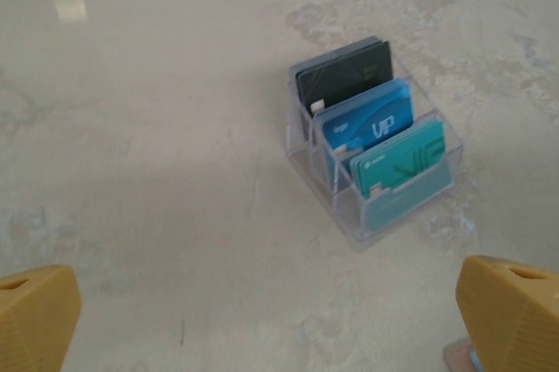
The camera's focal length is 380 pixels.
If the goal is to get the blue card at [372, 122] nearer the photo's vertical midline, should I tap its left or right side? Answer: right
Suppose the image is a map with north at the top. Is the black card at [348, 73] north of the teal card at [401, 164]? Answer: yes
